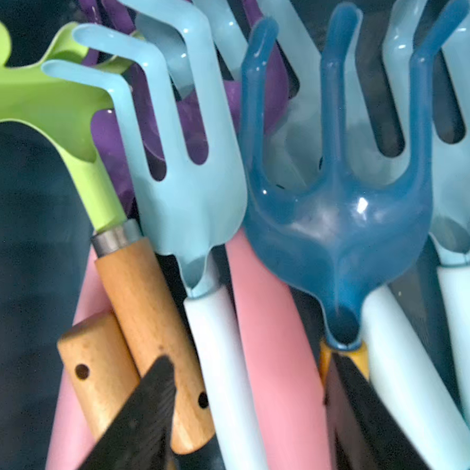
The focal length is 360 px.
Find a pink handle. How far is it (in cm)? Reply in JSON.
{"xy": [277, 352], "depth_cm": 11.8}
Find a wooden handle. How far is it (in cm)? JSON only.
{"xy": [129, 268], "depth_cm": 13.6}
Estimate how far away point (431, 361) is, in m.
0.138
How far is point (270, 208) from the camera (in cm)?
12.6
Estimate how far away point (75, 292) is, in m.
0.173
